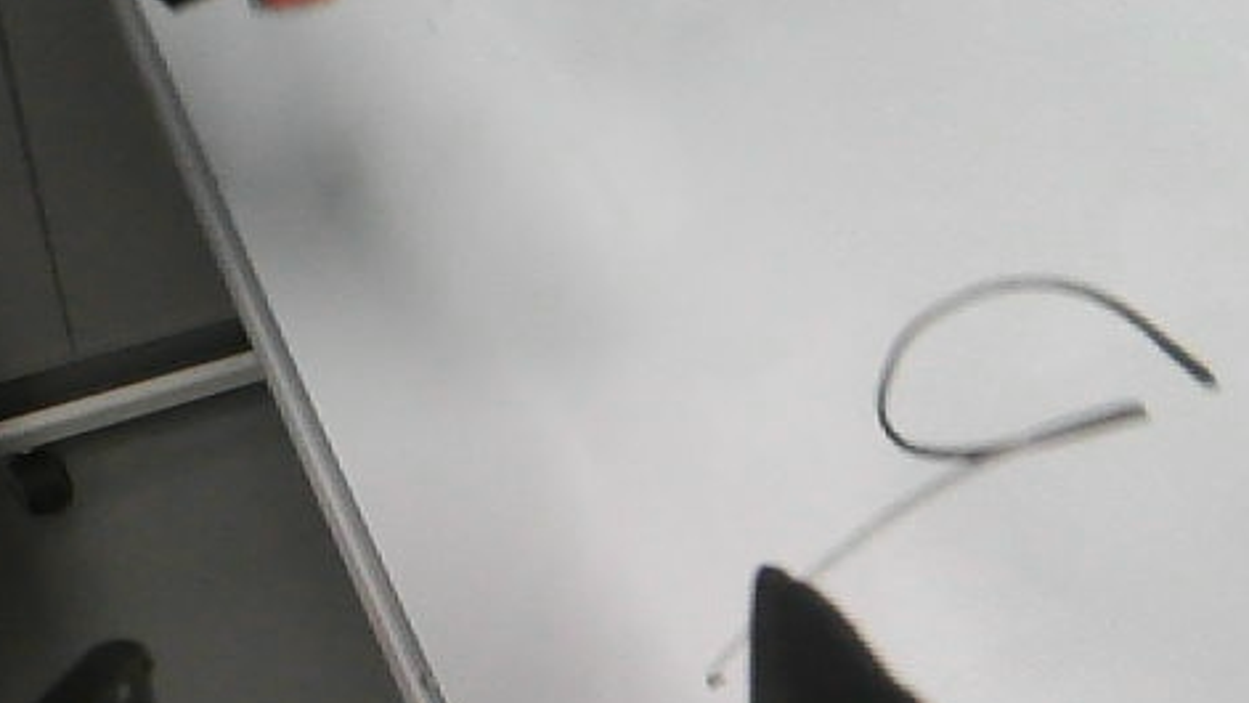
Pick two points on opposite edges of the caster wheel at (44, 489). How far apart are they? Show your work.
True size ~ 6.7 cm
Endpoints: (32, 451), (53, 514)
Size in the image = sqrt((53 - 32)**2 + (514 - 451)**2) = 66 px
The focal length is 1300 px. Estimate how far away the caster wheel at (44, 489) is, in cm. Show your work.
Distance = focal length * true size / size in the image = 1300 * 6.7 / 66 = 132.0 cm
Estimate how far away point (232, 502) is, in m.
1.351
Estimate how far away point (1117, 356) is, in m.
0.300
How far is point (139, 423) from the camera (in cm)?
139.6
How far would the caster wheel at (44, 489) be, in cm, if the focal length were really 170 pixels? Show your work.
Distance = focal length * true size / size in the image = 170 * 6.7 / 66 = 17.3 cm
